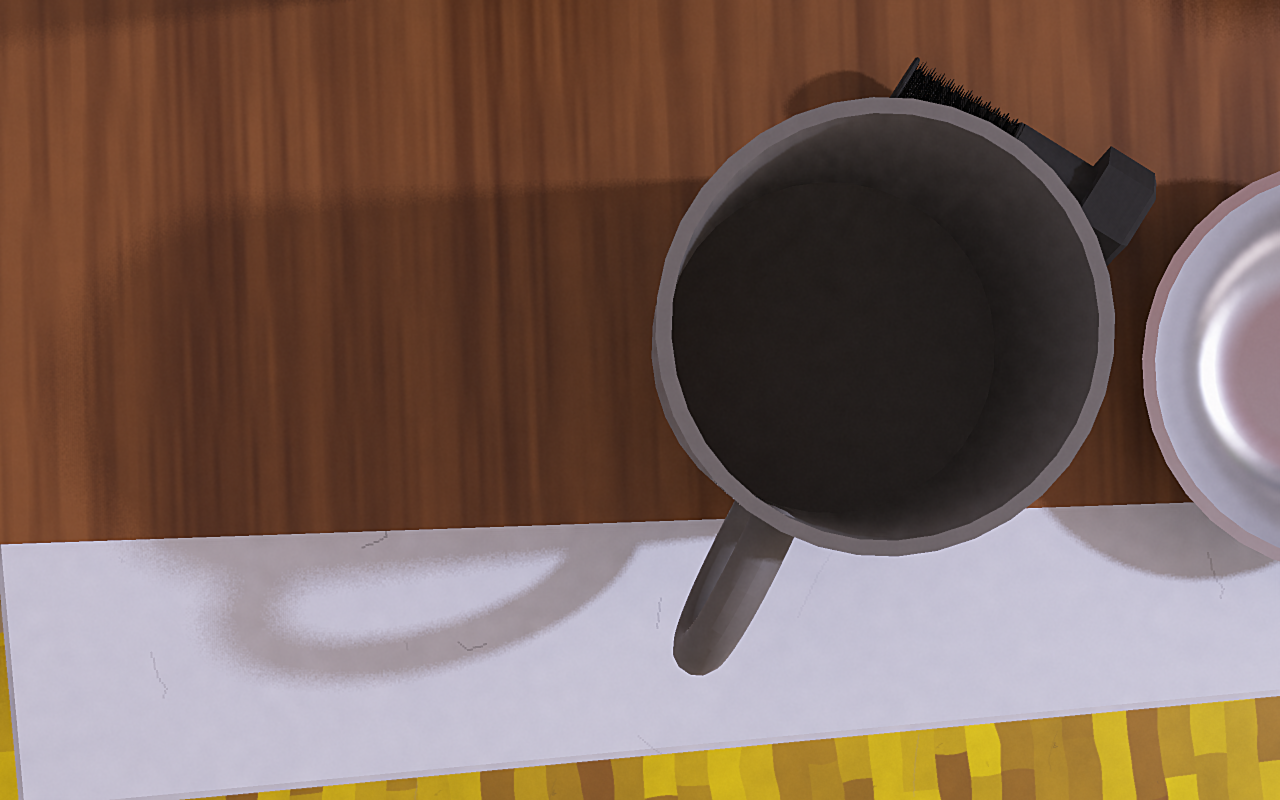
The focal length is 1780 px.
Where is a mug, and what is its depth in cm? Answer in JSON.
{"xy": [874, 343], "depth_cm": 43.2}
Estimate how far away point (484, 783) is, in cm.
120.9
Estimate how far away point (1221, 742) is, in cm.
120.9
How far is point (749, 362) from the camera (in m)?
0.432
